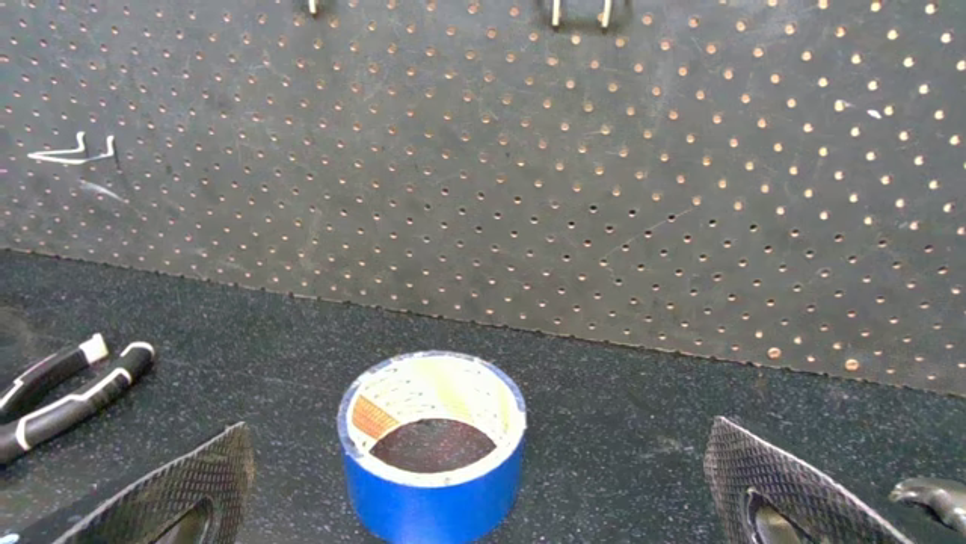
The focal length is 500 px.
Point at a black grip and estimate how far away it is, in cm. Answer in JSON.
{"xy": [79, 405], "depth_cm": 28.5}
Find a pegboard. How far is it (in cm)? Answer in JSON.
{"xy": [666, 182], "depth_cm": 31.3}
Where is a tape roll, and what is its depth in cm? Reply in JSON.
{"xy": [444, 503], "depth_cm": 22.0}
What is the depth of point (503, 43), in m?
0.299
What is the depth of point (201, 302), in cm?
39.7
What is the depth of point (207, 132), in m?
0.365
